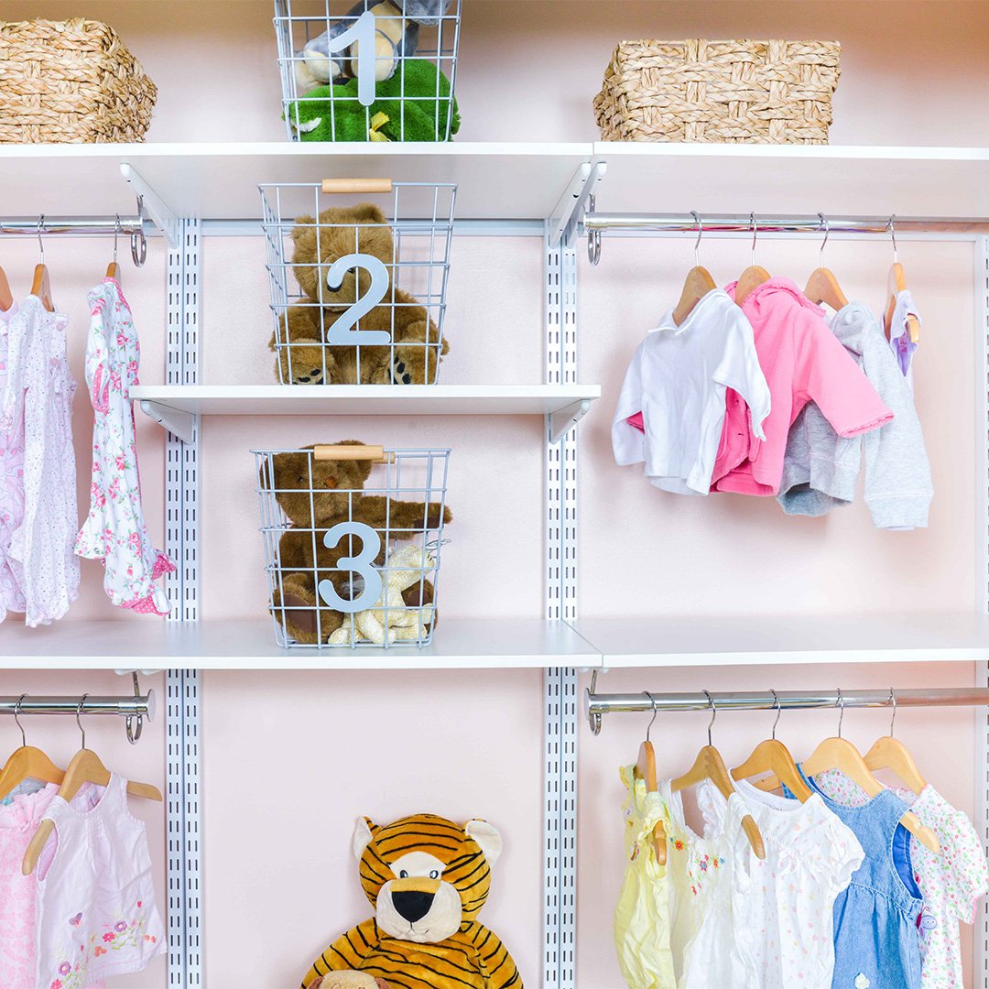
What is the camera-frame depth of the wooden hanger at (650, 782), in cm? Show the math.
Edge pixels: (646, 691), (658, 864)
True size across the line of sight ≈ 26.9 cm
Size in pixels = √((658 - 646)² + (864 - 691)²) = 173 px
Focal length ≈ 890 px
Distance from the camera = focal length × true size / size in pixels = 890 × 26.9 / 173 = 138.4 cm
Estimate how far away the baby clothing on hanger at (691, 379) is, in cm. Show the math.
Edge pixels: (706, 294), (706, 495)
True size across the line of sight ≈ 30.7 cm
Size in pixels = 495 - 294 = 201 px
Distance from the camera = focal length × true size / size in pixels = 890 × 30.7 / 201 = 135.9 cm
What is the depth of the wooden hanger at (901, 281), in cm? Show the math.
Edge pixels: (890, 220), (890, 335)
True size across the line of sight ≈ 18.0 cm
Size in pixels = 335 - 220 = 115 px
Distance from the camera = focal length × true size / size in pixels = 890 × 18.0 / 115 = 139.3 cm
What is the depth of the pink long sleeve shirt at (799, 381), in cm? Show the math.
Edge pixels: (774, 278), (774, 496)
True size across the line of sight ≈ 31.5 cm
Size in pixels = 496 - 278 = 218 px
Distance from the camera = focal length × true size / size in pixels = 890 × 31.5 / 218 = 128.6 cm
